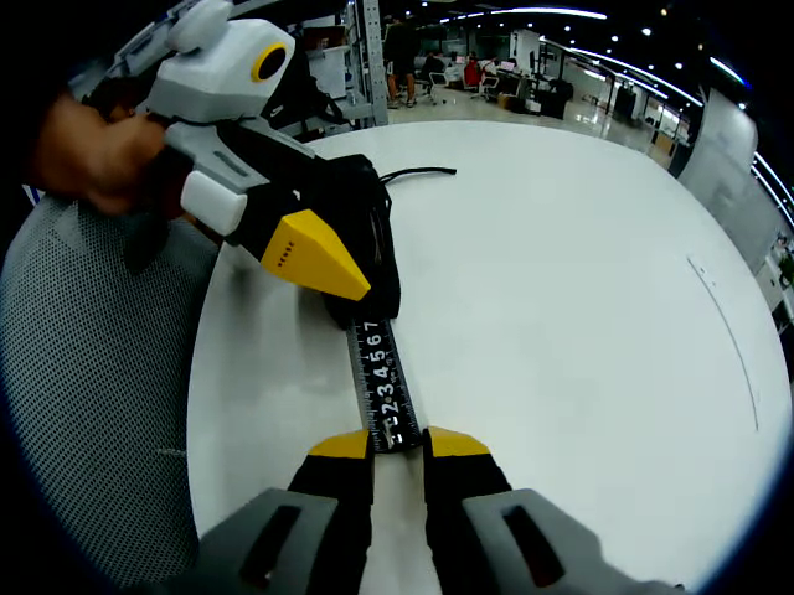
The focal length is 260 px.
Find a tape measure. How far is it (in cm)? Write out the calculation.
Pixel: (385, 397)
Endpoints: (358, 391), (405, 378)
Span in pixels = √((405 − 358)² + (391 − 378)²) = 49 px
True span ≈ 2.6 cm
Distance = focal length × true span / span in pixels = 260 × 2.6 / 49 = 13.8 cm
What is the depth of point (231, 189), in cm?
8.6
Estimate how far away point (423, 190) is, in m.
0.257
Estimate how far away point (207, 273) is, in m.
0.211
